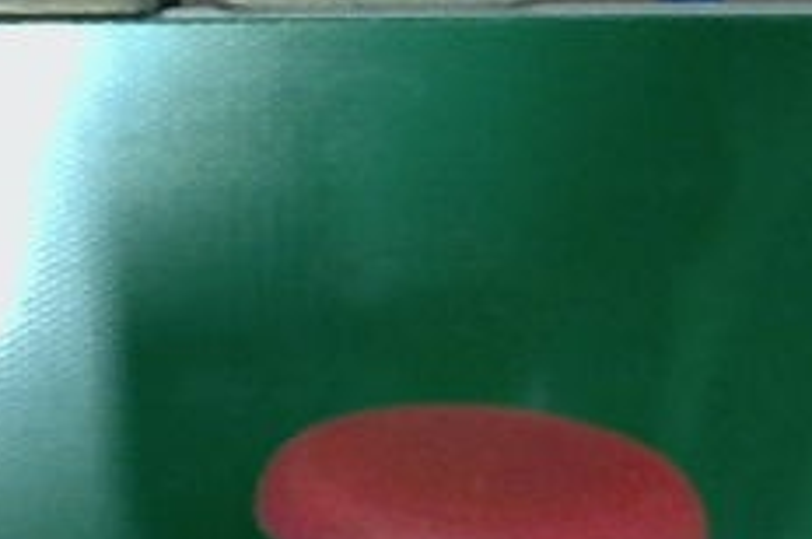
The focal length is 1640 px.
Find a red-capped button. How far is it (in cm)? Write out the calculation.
Pixel: (498, 509)
Edges: (257, 509), (701, 509)
Size in the image = 701 − 257 = 444 px
Actual size ≈ 4.1 cm
Distance = focal length × actual size / size in the image = 1640 × 4.1 / 444 = 15.1 cm
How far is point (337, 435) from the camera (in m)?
0.155
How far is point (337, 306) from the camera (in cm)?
17.6
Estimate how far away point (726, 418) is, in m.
0.179
